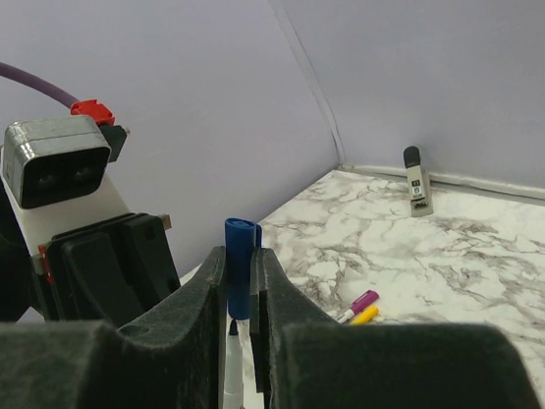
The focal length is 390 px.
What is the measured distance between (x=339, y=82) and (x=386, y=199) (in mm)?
263

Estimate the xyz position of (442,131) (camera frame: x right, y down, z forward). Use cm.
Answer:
(28.2, -12.2, 65.0)

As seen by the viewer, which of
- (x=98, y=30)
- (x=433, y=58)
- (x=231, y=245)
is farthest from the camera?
(x=98, y=30)

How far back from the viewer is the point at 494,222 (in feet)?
1.772

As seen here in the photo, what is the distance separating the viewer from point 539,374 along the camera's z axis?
350 mm

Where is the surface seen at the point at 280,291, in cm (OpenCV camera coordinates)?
(0.2, 2.2, 9.7)

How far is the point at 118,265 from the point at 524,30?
1.716ft

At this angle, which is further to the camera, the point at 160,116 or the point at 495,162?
the point at 160,116

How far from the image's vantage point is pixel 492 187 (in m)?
0.611

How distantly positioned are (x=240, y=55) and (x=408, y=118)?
0.352 meters

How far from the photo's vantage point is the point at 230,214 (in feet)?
2.738

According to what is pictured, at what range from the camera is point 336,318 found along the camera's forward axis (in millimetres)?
510

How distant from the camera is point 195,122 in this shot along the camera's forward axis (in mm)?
759

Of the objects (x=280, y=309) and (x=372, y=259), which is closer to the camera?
(x=280, y=309)

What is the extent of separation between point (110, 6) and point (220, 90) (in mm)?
240

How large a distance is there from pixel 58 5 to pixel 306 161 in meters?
0.563

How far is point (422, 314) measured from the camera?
1.505ft

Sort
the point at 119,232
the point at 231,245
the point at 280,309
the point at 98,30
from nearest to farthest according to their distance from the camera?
the point at 280,309
the point at 231,245
the point at 119,232
the point at 98,30

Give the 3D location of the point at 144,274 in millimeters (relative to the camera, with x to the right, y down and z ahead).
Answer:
(-69, 38, 206)

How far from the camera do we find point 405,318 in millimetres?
464

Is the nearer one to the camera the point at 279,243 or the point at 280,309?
the point at 280,309

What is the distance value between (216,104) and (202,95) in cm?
3.3

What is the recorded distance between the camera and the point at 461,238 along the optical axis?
1.773 feet
